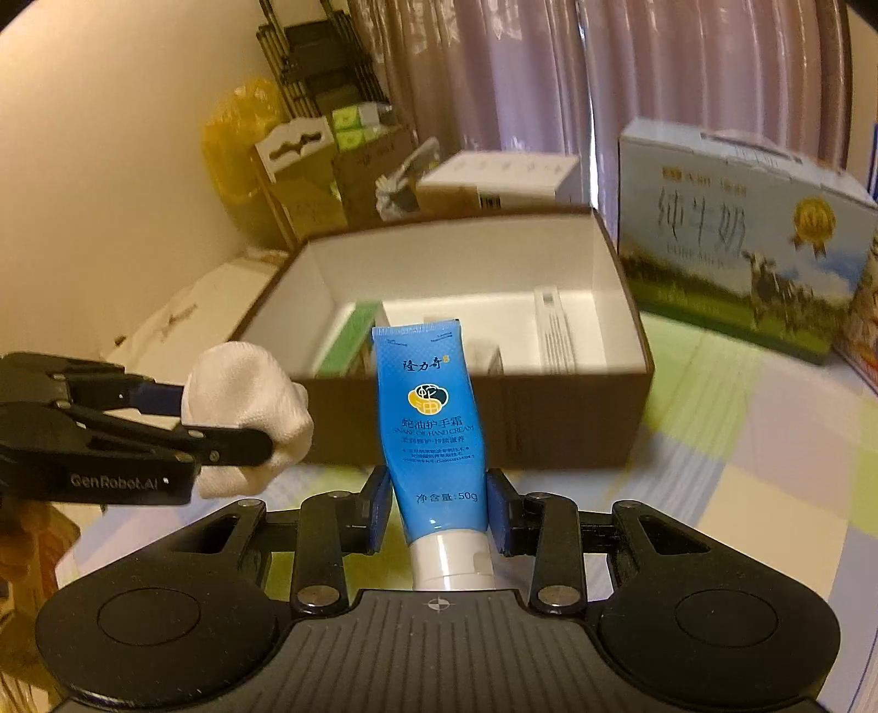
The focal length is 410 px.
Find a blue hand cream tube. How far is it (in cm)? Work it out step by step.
Position in the image: (431, 431)
Edge pixels: (387, 463), (483, 452)
Apparent size = √((483 - 387)² + (463 - 452)²) = 97 px
Physical size ≈ 3.4 cm
Distance = focal length · physical size / apparent size = 410 · 3.4 / 97 = 14.4 cm
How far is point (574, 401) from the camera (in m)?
0.25
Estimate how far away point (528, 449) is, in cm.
29.8
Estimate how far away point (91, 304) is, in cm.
112.3
